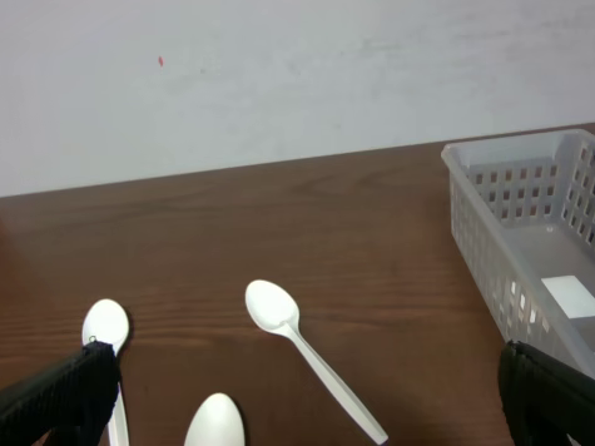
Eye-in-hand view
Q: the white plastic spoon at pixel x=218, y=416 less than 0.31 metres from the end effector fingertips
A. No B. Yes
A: B
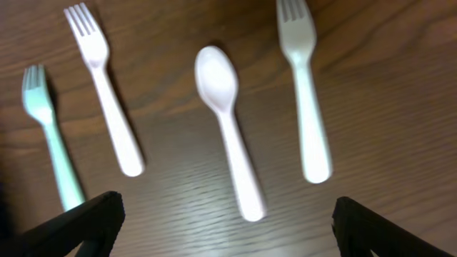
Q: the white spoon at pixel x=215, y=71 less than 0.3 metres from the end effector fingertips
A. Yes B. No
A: A
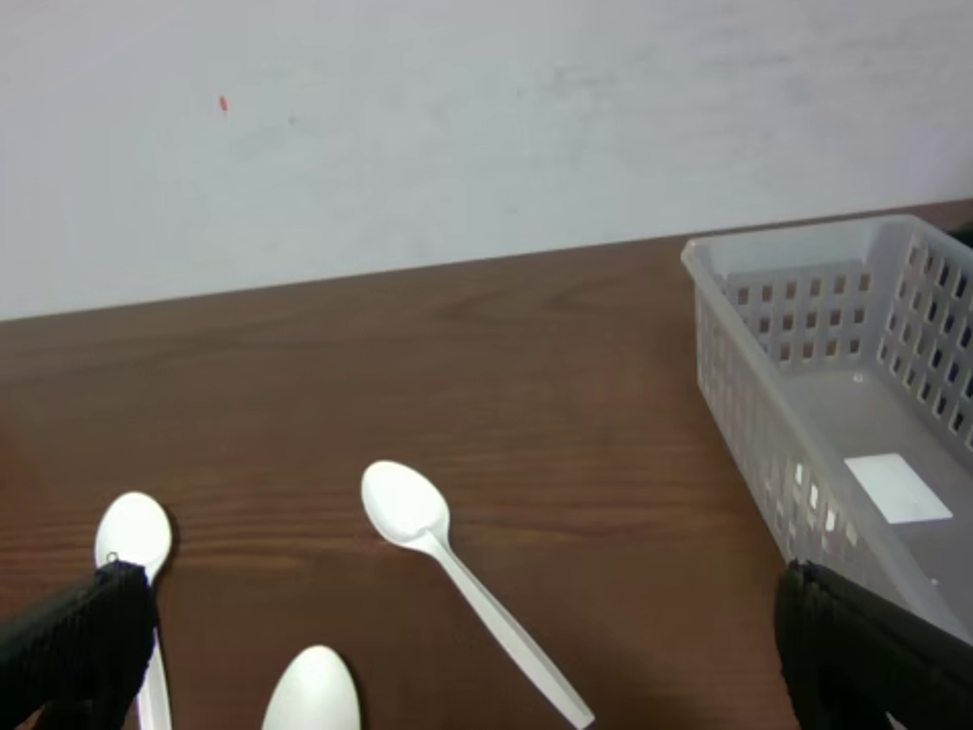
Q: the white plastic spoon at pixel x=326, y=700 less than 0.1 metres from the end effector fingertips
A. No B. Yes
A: A
